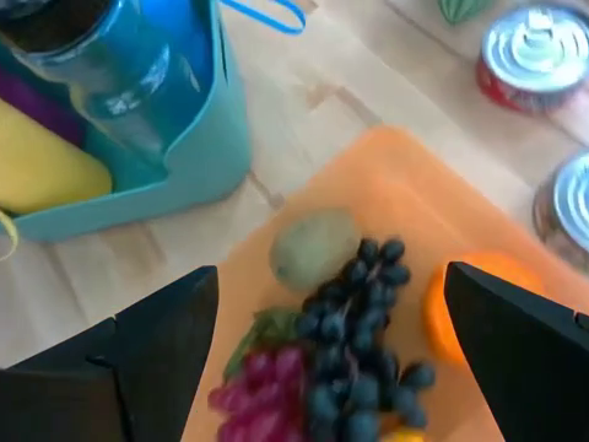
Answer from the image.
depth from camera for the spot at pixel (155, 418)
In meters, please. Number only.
0.071
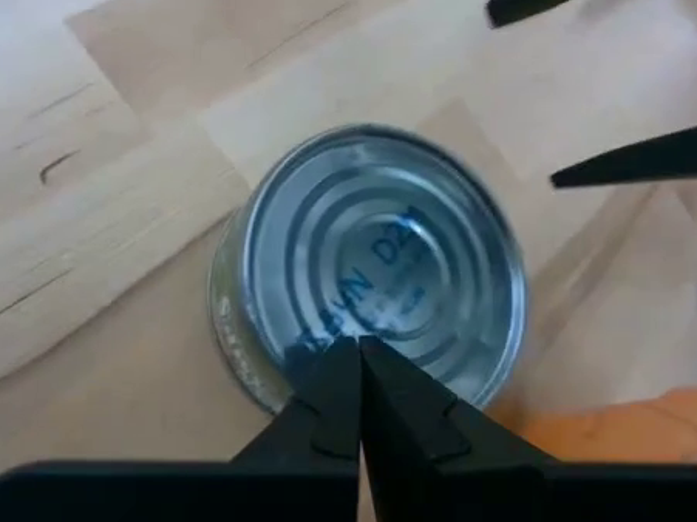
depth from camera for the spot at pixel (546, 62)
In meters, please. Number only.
0.227
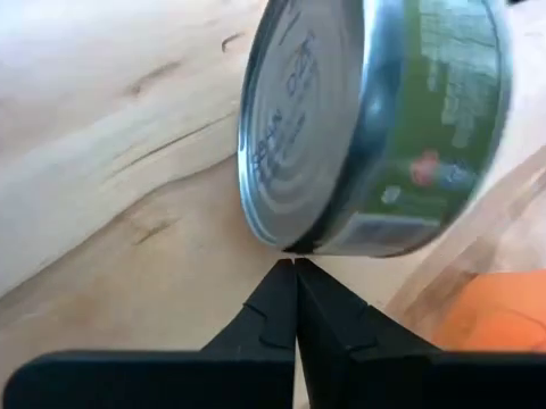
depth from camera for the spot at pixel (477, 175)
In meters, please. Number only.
0.075
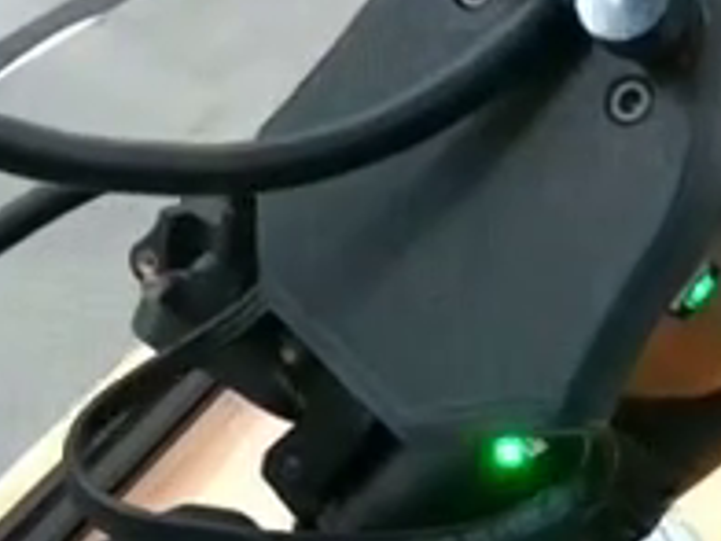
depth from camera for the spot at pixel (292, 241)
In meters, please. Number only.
0.171
